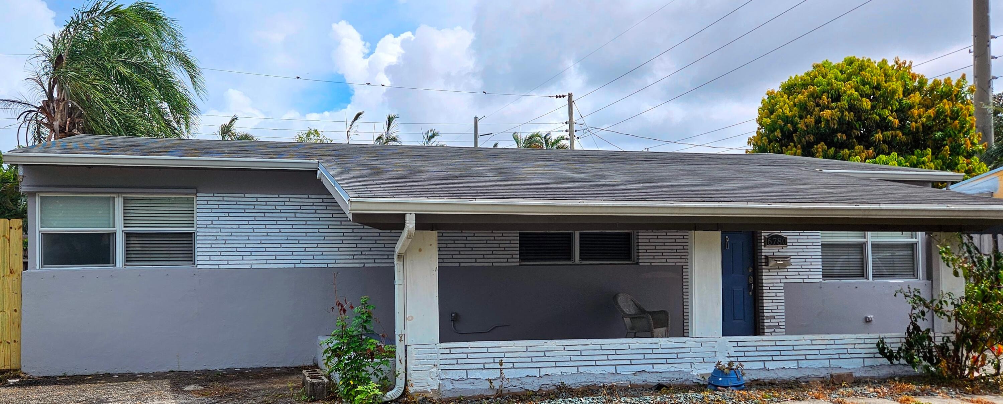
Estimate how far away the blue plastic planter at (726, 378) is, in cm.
653.9
